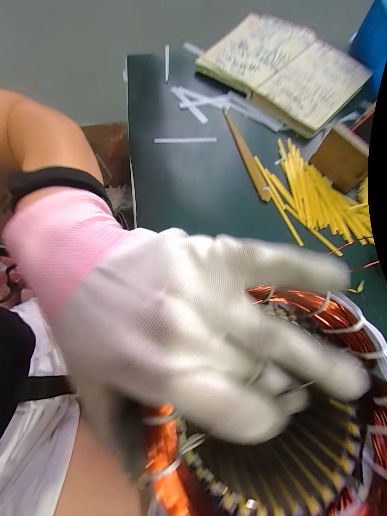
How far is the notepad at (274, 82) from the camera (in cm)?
43.2
